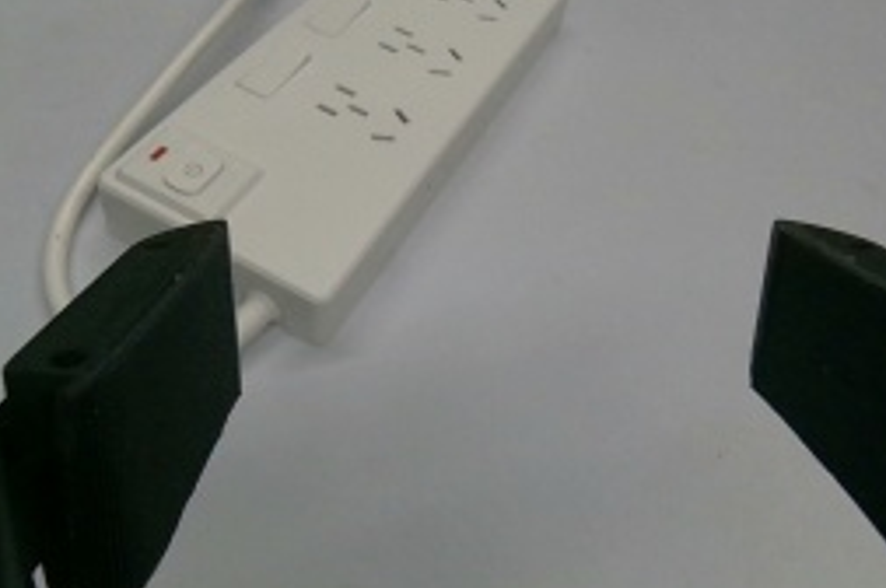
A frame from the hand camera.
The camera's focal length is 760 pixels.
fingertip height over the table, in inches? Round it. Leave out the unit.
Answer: 5
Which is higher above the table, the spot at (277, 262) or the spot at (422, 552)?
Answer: spot at (277, 262)
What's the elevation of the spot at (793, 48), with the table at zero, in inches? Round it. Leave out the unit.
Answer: 0
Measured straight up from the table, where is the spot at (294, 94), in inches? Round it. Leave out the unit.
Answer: 1
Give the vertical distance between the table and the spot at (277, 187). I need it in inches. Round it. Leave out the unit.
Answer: 1
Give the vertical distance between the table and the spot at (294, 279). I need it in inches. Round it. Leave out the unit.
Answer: 1
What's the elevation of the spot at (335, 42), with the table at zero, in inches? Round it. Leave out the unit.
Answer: 1
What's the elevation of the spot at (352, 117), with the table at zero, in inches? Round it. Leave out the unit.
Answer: 1
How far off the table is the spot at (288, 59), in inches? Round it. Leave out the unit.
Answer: 1
